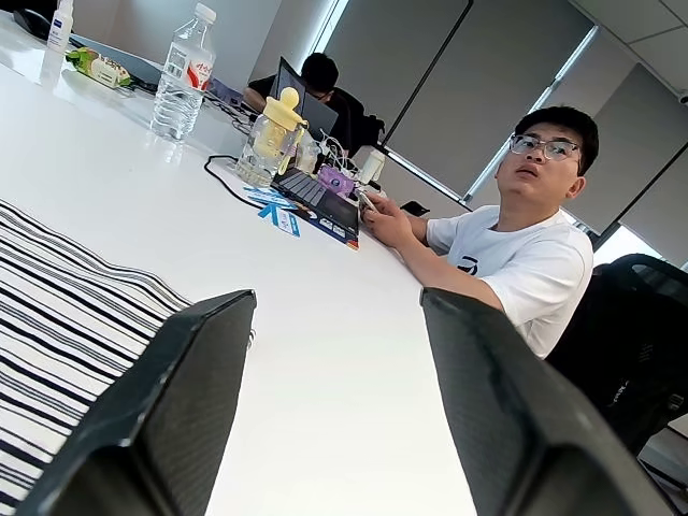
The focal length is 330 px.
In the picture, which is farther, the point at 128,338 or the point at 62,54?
the point at 62,54

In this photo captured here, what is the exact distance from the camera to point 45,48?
0.59 m

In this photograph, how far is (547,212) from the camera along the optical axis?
0.79 metres

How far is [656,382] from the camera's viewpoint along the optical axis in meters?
0.82

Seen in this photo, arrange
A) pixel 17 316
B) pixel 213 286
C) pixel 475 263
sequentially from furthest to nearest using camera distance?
pixel 475 263 → pixel 213 286 → pixel 17 316

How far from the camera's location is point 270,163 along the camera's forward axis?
64.0 cm

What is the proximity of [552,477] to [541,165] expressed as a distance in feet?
2.85

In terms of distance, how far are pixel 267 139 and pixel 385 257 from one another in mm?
353

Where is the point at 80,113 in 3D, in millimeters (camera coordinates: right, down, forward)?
(-365, -230, 451)

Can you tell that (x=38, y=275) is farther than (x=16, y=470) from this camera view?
Yes

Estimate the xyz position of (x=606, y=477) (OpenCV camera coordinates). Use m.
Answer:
(0.037, 0.028, 0.045)

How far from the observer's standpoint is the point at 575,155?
74.5 centimetres

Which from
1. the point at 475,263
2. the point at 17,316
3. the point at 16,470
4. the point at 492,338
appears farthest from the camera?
the point at 475,263

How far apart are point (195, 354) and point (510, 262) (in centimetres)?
79.9

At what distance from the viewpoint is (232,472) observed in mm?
185

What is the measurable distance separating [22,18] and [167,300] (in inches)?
32.76

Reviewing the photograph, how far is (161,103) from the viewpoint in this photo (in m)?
0.57

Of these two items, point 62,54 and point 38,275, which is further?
point 62,54

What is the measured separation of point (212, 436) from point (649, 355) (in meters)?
1.14

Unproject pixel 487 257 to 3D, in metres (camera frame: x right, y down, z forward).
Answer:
(0.367, -0.052, 0.824)

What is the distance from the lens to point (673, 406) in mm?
812

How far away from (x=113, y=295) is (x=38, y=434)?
106mm

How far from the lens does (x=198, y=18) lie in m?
0.52
